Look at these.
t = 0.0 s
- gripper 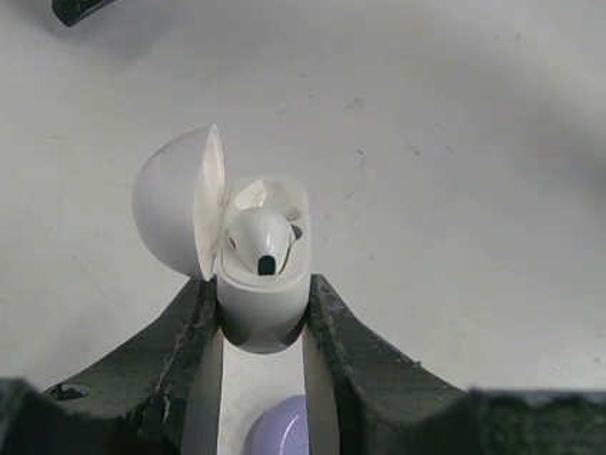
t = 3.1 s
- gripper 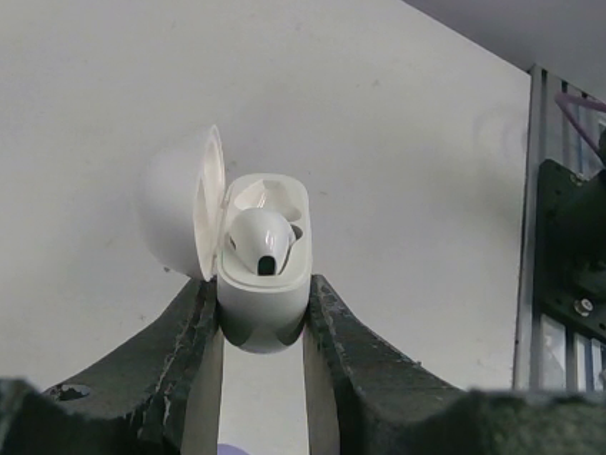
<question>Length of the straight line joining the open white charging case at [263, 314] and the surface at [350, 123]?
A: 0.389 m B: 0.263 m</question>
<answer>A</answer>
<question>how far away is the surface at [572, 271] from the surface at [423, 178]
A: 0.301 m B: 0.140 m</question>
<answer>B</answer>
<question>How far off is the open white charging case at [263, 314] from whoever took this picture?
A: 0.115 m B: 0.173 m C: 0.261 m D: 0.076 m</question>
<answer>A</answer>
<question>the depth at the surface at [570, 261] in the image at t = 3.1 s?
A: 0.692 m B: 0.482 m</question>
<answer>B</answer>
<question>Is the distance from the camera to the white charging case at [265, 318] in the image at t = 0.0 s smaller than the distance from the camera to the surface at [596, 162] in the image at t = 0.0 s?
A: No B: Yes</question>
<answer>B</answer>
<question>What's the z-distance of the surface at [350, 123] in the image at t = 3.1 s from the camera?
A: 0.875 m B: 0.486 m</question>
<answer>B</answer>
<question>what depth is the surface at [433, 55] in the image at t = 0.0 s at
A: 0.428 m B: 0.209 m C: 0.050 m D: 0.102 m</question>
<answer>A</answer>
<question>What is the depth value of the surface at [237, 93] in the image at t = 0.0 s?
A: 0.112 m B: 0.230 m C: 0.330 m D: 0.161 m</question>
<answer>C</answer>
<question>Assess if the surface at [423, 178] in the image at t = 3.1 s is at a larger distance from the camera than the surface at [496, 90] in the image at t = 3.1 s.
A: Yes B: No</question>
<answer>B</answer>
